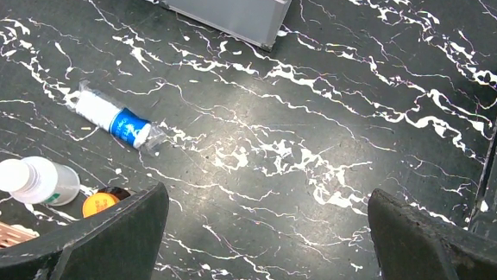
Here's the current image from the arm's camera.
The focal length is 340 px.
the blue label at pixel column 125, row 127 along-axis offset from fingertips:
0.185 metres
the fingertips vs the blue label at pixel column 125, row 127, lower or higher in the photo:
Lower
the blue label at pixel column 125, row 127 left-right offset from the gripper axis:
Left 0.163 metres
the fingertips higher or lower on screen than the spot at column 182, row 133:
Lower
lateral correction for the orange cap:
Left
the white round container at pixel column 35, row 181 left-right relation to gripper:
Left
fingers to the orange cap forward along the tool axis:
0.077 metres
